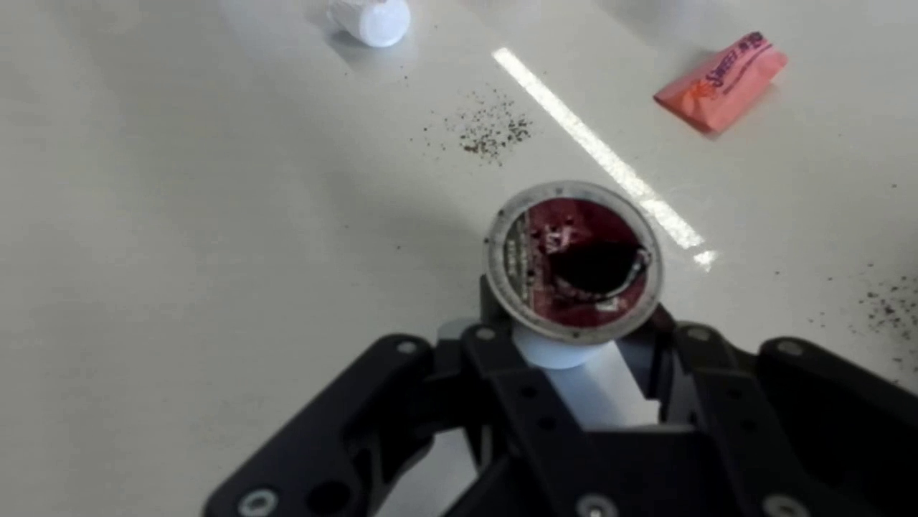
how wide the pink packet is? Measure in m.
Answer:
0.029
how long is the thing, the pink packet
Measure in m.
Answer:
0.051
If you measured from the camera, would the coffee pod or the pink packet be closer?
Answer:
coffee pod
